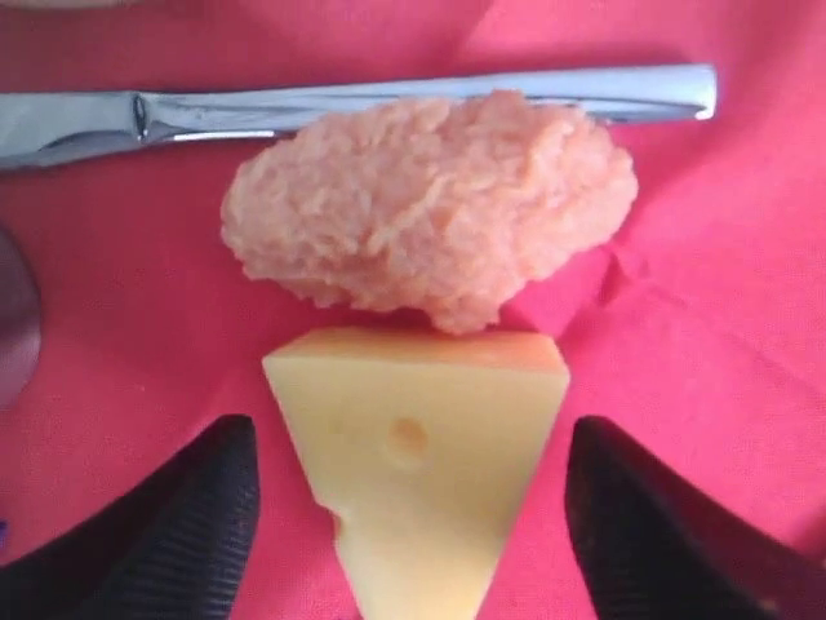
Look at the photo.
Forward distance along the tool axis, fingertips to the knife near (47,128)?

about 38 mm

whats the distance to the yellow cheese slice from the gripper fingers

about 17 mm

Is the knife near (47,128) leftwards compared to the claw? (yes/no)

yes

